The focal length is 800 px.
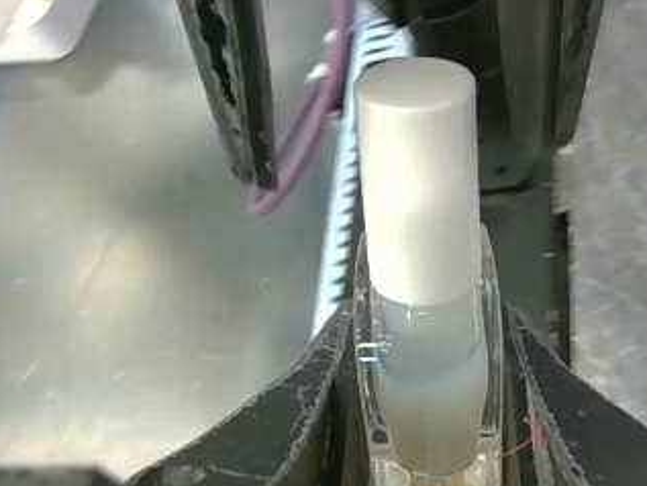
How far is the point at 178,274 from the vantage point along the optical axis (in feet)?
1.604

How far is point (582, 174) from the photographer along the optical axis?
40.4cm

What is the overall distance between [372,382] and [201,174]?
41.6 cm

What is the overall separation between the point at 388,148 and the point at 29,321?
0.469 meters

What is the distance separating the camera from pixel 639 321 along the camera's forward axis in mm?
356

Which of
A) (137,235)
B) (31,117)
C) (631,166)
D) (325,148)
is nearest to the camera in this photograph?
(631,166)

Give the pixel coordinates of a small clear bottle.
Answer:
(427, 386)

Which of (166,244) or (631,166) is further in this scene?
(166,244)

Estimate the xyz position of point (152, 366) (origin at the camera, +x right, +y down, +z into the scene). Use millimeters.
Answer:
(-93, 68, 466)

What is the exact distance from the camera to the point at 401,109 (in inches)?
3.63

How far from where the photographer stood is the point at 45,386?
1.612 ft

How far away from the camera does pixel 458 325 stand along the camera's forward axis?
4.29 inches

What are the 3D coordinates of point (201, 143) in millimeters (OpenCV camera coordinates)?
(-77, -64, 533)

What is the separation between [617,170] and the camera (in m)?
0.396

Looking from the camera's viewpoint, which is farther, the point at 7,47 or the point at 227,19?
the point at 7,47

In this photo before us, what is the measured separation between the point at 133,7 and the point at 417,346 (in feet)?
1.913

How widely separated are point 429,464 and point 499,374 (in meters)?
0.017

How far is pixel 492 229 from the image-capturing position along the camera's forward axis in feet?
1.346
